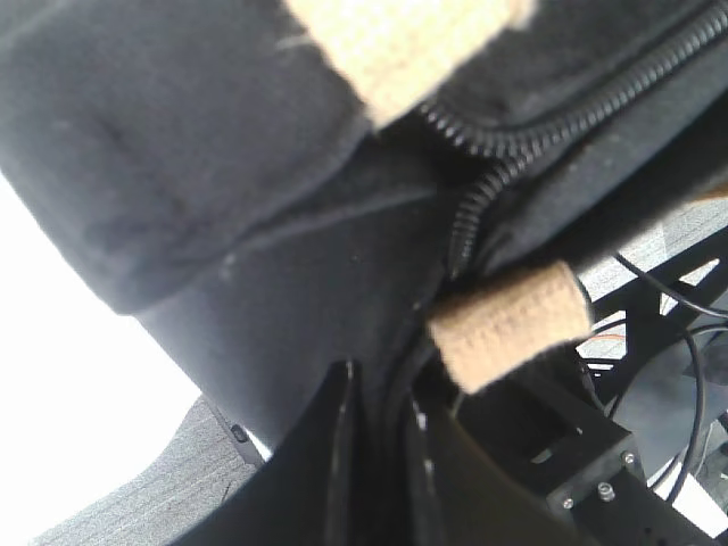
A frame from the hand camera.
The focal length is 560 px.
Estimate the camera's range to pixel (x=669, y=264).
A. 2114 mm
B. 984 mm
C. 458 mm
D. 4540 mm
C.

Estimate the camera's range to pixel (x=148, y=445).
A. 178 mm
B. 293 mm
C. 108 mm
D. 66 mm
B.

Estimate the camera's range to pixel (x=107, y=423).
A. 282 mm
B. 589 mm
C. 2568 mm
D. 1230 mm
A.

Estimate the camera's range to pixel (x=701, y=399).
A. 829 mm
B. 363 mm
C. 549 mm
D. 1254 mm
B.

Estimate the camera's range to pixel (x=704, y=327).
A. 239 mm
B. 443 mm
B.

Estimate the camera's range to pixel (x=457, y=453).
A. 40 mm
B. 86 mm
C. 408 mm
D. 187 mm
B.

